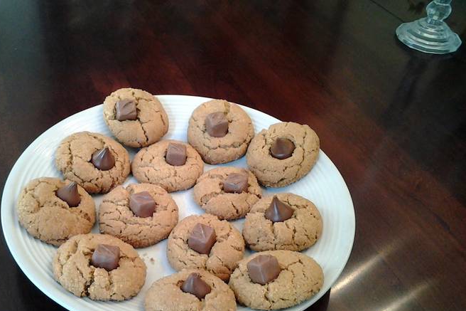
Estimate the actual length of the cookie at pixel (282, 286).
0.065m.

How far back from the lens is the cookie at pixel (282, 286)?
0.503m.

